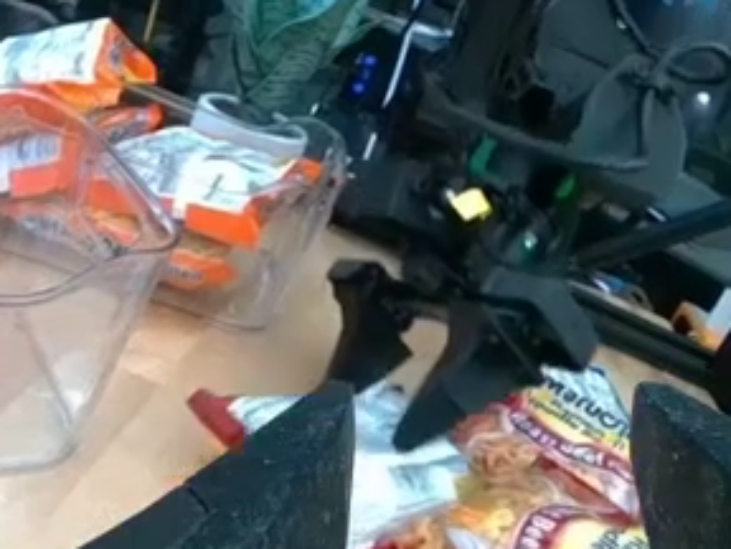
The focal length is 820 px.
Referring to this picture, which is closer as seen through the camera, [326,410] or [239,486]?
[239,486]

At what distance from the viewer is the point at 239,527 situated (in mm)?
67

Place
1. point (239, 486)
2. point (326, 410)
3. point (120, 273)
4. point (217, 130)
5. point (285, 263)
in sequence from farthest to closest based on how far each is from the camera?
point (217, 130), point (285, 263), point (120, 273), point (326, 410), point (239, 486)

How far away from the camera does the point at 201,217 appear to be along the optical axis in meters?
0.489

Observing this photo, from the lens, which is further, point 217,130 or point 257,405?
point 217,130

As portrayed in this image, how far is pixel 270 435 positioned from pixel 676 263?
1.033m

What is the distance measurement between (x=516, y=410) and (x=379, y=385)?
82 millimetres

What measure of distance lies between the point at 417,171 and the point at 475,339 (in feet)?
0.310

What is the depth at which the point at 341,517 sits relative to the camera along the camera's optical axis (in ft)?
0.310

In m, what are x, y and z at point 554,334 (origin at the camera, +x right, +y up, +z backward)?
(0.089, -0.028, -0.383)

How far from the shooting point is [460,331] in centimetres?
41.0

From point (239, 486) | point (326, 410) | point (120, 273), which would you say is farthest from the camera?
point (120, 273)

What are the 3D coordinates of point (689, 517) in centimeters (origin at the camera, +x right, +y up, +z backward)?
(3.5, -2.6, -8.6)

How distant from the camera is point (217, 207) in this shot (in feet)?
1.619

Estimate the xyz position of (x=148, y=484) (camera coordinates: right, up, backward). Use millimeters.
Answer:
(-93, -90, -360)

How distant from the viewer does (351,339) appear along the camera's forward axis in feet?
1.574

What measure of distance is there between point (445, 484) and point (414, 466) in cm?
1.6

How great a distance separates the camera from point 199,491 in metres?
0.074

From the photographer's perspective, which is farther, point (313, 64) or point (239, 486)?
point (313, 64)

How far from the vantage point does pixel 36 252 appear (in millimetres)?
495

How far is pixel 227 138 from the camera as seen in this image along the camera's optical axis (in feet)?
2.102

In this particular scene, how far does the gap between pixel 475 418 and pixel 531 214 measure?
116 millimetres

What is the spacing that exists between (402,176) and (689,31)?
987mm
